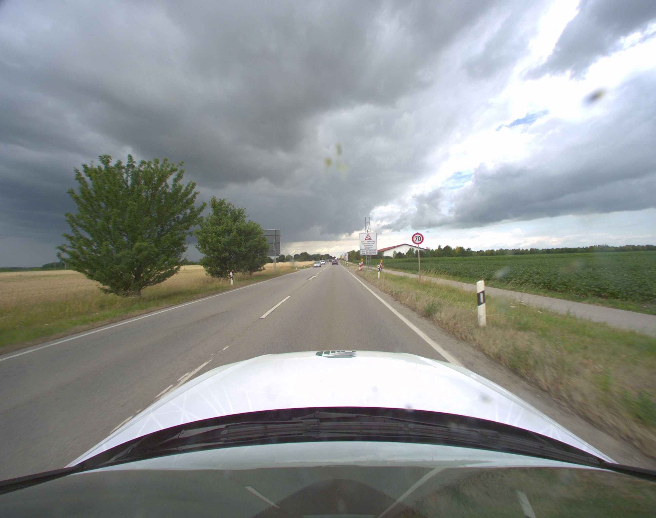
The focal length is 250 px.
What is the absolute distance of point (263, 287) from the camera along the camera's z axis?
1455 cm

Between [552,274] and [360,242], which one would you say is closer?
[552,274]

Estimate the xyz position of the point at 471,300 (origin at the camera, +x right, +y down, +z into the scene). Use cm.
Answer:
(413, 125, 729)

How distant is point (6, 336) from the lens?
5.35 metres

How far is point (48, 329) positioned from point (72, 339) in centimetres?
142

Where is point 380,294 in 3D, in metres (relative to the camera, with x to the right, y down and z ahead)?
(1.98, 1.53, 10.23)

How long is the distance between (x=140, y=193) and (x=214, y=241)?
29.0 feet

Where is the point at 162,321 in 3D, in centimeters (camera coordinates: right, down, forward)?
(-464, 172, 669)

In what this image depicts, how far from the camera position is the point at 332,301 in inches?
347

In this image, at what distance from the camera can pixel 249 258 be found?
878 inches

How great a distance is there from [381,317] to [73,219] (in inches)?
495

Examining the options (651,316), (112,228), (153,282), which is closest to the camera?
(651,316)

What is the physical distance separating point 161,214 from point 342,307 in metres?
10.0

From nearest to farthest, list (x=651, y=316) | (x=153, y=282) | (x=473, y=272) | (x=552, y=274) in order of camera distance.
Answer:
(x=651, y=316), (x=153, y=282), (x=552, y=274), (x=473, y=272)

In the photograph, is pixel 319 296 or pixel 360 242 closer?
pixel 319 296

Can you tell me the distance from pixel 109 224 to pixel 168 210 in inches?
89.5

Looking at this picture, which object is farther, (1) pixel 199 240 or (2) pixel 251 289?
(1) pixel 199 240

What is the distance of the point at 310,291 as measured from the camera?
38.7 ft

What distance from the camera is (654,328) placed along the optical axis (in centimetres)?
524

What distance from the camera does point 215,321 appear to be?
641cm

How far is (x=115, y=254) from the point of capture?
9452 mm

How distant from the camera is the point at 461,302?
6478 mm

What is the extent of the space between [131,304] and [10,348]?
5659 mm
